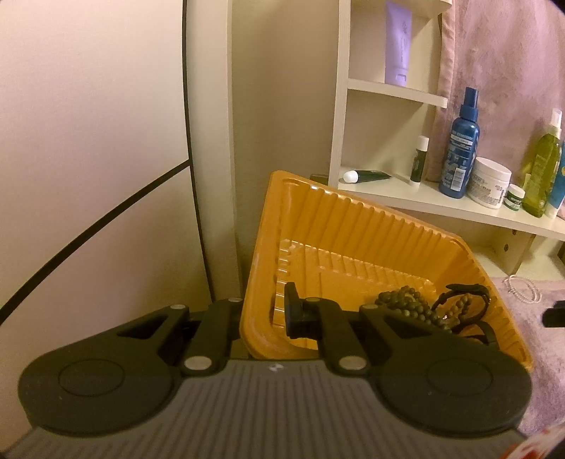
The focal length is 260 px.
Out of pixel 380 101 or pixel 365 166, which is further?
pixel 365 166

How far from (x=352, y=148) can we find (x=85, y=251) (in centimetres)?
36.4

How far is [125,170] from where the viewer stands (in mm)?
252

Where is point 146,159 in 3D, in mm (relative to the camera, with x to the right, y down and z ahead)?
(-154, -79, 282)

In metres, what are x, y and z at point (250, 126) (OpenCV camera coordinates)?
(-0.037, -0.151, 0.378)

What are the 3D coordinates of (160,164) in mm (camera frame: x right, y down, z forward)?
(-147, -79, 310)

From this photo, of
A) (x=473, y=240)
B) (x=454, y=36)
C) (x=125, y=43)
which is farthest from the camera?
(x=473, y=240)

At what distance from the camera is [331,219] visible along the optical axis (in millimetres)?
270

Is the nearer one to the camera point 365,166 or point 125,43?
point 125,43

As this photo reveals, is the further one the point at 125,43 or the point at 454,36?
the point at 454,36

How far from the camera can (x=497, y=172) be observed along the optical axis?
0.837ft

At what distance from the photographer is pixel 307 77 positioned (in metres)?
0.324

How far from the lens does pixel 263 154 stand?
1.314ft

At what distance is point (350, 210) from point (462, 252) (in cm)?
16.1

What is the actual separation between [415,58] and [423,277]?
11.67 inches

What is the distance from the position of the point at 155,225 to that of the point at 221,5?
31.2 cm

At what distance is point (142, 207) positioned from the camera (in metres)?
0.290

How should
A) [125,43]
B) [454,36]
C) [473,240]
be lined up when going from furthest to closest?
[473,240]
[454,36]
[125,43]

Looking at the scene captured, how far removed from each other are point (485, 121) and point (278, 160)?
33.1cm

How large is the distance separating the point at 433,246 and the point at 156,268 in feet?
1.172

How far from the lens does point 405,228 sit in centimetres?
26.8

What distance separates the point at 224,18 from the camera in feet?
0.871

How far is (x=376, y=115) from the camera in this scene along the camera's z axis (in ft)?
1.081
